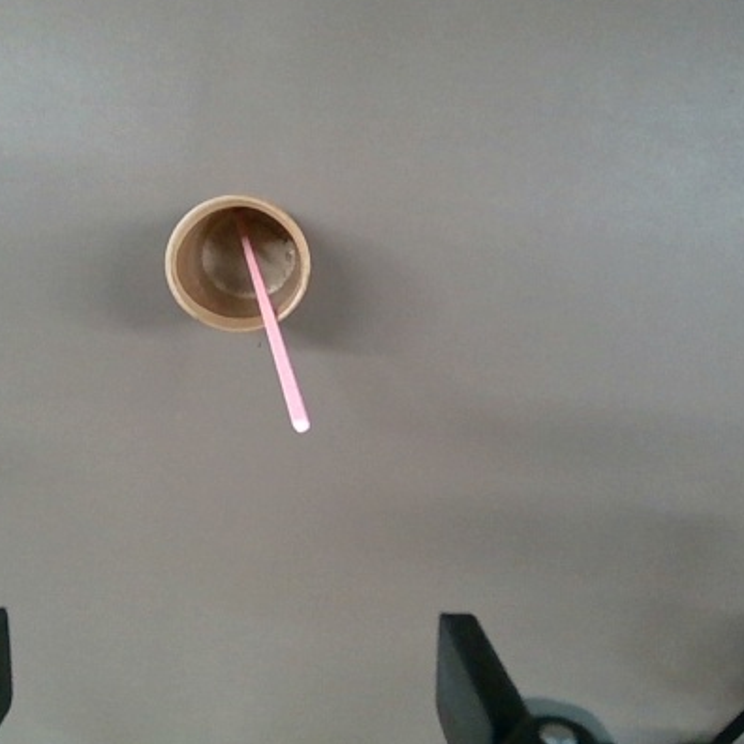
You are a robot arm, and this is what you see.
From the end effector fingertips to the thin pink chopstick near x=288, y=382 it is 212 millimetres.
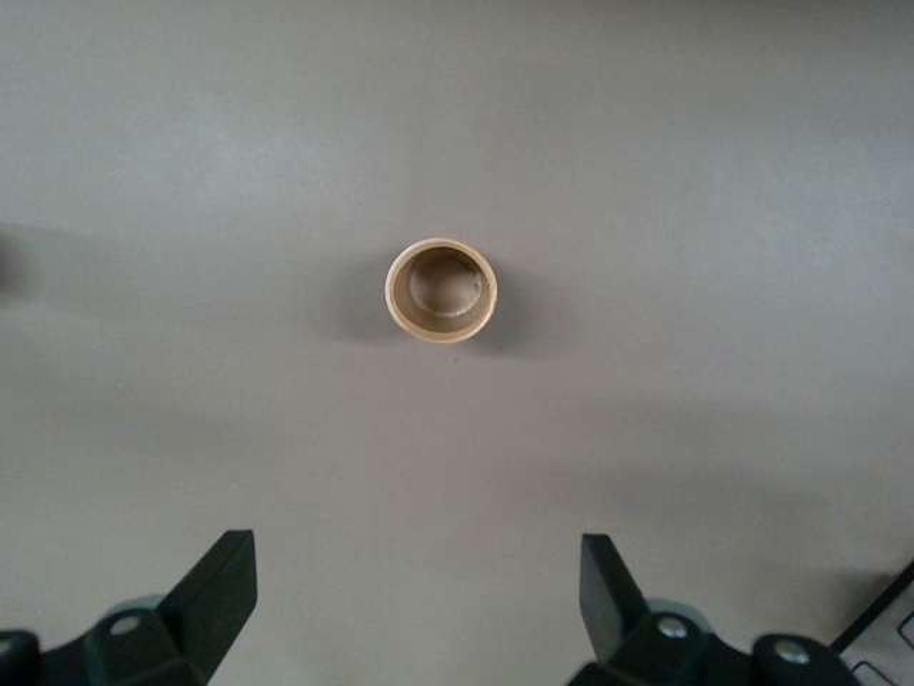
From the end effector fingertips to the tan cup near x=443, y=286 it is 377 millimetres.
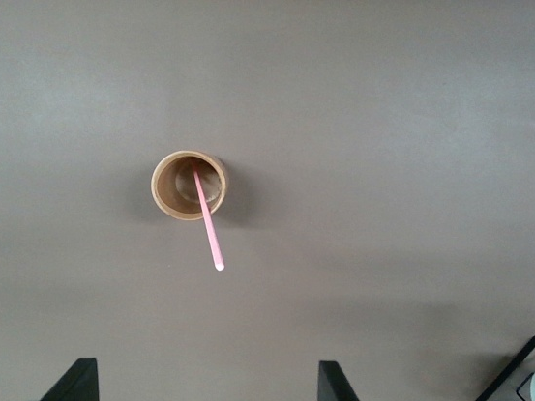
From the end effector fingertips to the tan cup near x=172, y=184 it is 377 millimetres.
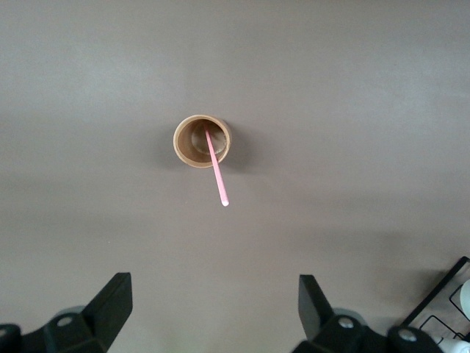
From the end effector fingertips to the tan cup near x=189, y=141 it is 374 millimetres.
